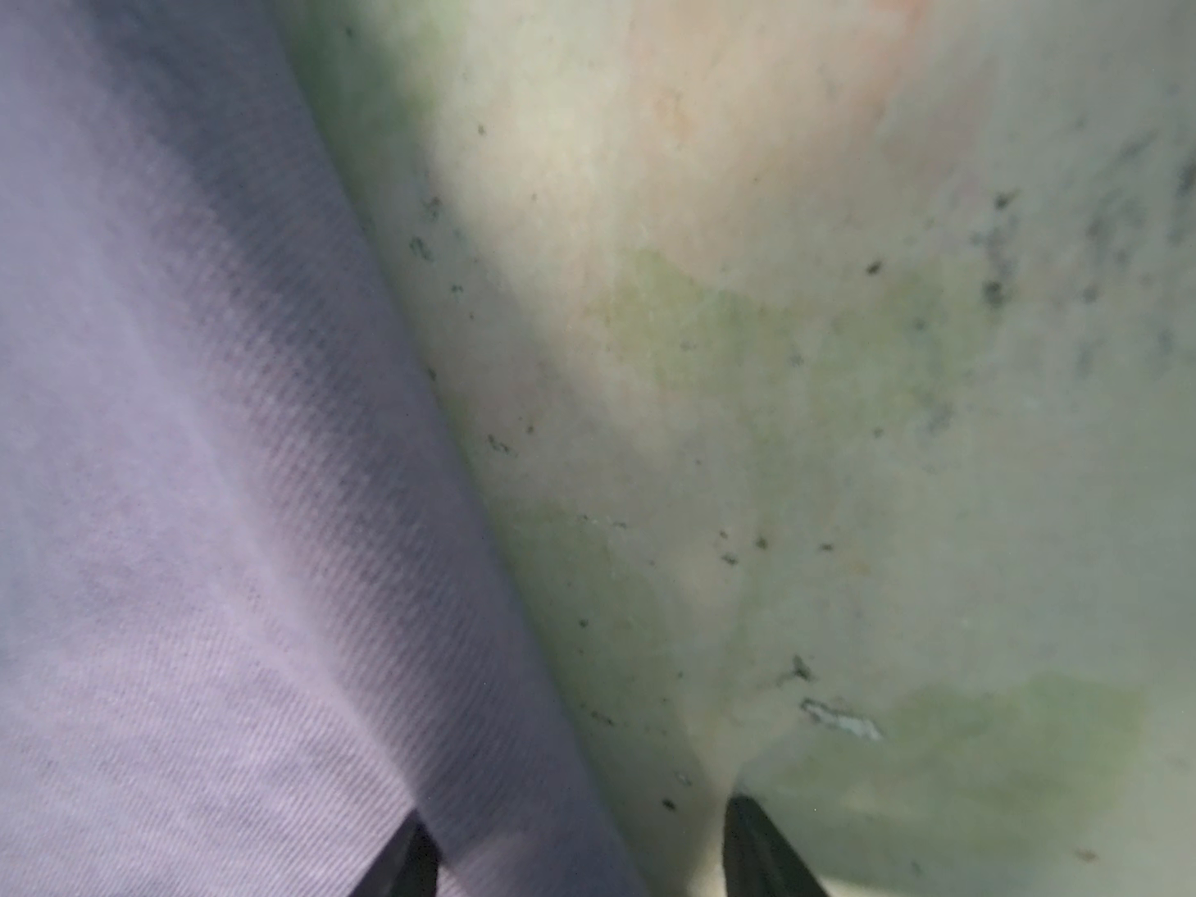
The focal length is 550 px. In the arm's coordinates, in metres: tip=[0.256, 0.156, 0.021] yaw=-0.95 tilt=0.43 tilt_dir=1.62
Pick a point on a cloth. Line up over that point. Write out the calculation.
Cloth: pixel (153, 640)
Going straight down, the gripper lands at: (586, 788)
Offset right in the image ≈ -0.071 m
Offset up in the image ≈ 0.028 m
Image right, in the arm's axes = (cos(yaw), sin(yaw)) = (cos(-0.95), sin(-0.95)) = (0.582, -0.813)
Image up, in the arm's axes = (-sin(yaw), cos(yaw)) = (0.813, 0.582)
Move = offset right * image right + offset up * image up = -0.071 * (0.582, -0.813) + 0.028 * (0.813, 0.582) = (-0.019, 0.074) m
New position = tip + move = (0.256, 0.156) + (-0.019, 0.074) = (0.237, 0.230) m
Length of the move = sqrt((-0.019)^2 + 0.074^2) = 0.076 m
Lined up already (within 0.02 m)? 0.076 >= 0.02, so no
